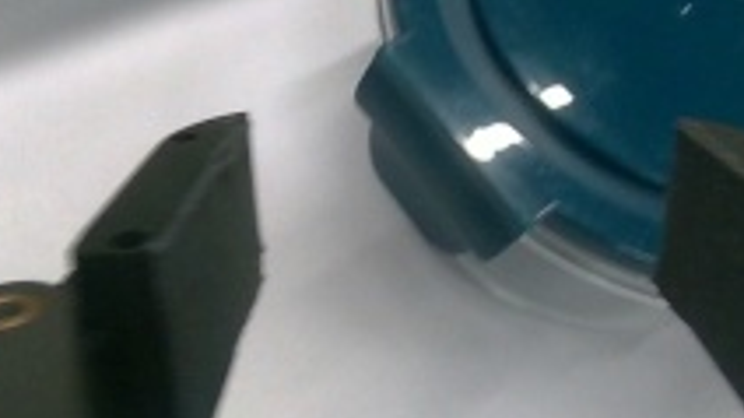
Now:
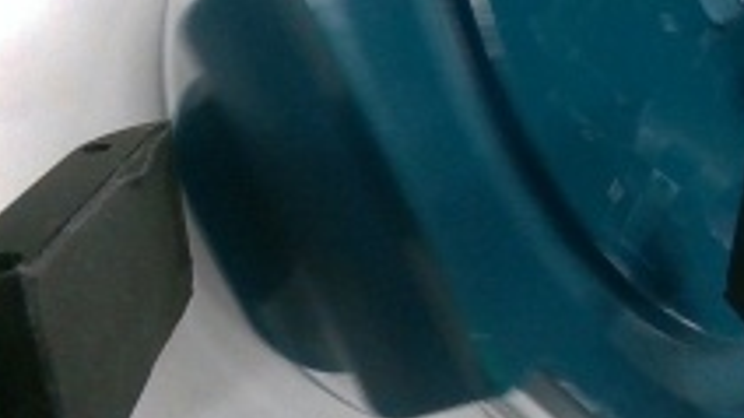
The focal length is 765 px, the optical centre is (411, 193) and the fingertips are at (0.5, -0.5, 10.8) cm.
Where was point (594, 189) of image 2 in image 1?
[631, 147]
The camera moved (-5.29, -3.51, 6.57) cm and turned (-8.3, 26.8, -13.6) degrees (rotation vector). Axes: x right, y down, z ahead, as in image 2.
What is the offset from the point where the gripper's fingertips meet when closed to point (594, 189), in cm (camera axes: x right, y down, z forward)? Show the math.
Match in image 1: (631, 147)
Lens distortion: small
With the camera's turn undone = (631, 147) rotated by (8.3, -26.8, 13.6) degrees = (287, 46)
Disparity in x = 287 - 594 = -307 px
Pixels from centre = 287 - 411 = -124 px
Depth = (focal length * move right - pixels from centre * move ahead) / disparity = (765 * (-5.29) - (-124) * 6.57) / (-307) = (-4046.85 - (-814.68)) / (-307) = -3232.17 / (-307) = 10.5 cm
Right of the camera = (x - centre x) * depth / focal length = (594 - 411) * 10.5 / 765 = 2.5 cm
Down from the camera = (y - centre y) * depth / focal length = (189 - 193) * 10.5 / 765 = -0.1 cm
From the fingertips = (right, down, depth) - fingertips = (2.5, -0.1, 10.5) - (0.5, -0.5, 10.8) = (2.0, 0.4, -0.3) cm
Would the fingertips close on that exact spot? maybe
